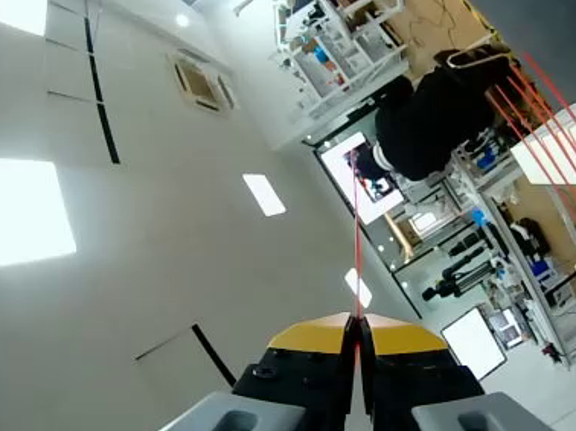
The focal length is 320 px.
Which sits closer to the camera, the surface at column 226, row 79 or the surface at column 253, row 360, in this frame? Tell me briefly. Answer: The surface at column 253, row 360, I think.
Give me the depth of the surface at column 395, row 177. Tell me briefly. Answer: Close to 2.24 meters.
Camera distance of the surface at column 297, row 259? Tell me briefly. Answer: Somewhere near 3.78 meters.
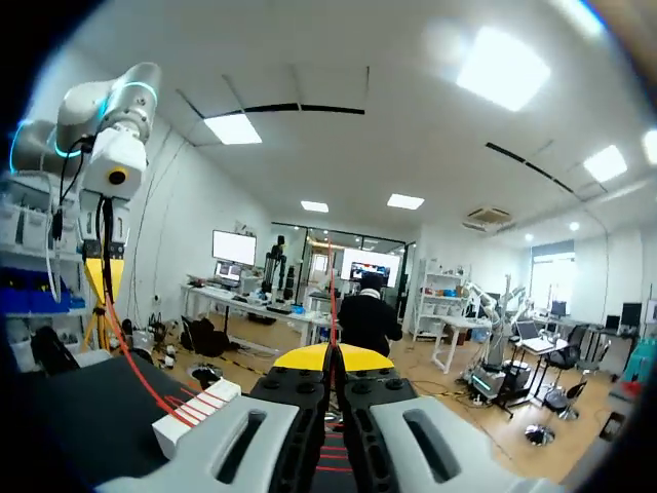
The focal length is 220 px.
Which sits closer to the camera, the surface at column 435, row 379 or the surface at column 182, row 269, in this frame? Tell me briefly. Answer: The surface at column 435, row 379, I think.
Give me the depth of the surface at column 450, row 321. Tell me briefly. Answer: Close to 2.63 meters.
Camera distance of the surface at column 357, row 72? Tell me briefly. Answer: Somewhere near 1.18 meters.
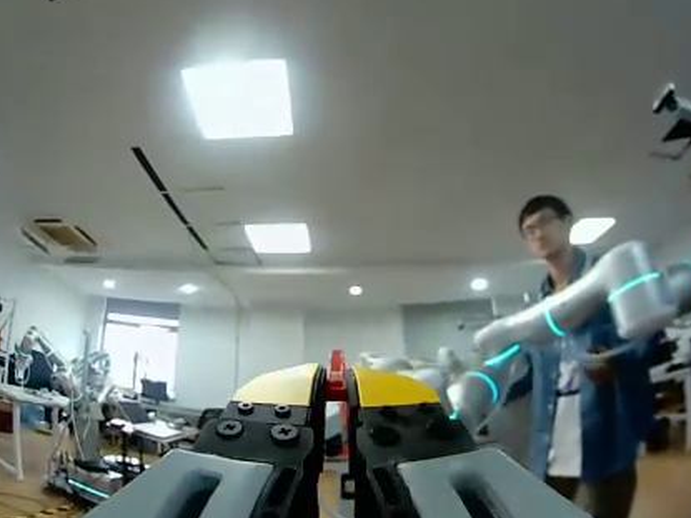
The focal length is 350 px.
Which sits closer to the camera, the surface at column 526, row 262 or the surface at column 352, row 114, in this frame? Tell me briefly. Answer: The surface at column 352, row 114, I think.
Give me the depth of the surface at column 237, row 265. Tell me briefly. Answer: Close to 4.02 meters.
Camera distance of the surface at column 618, row 187? Tell me briefly. Answer: Somewhere near 2.78 meters.
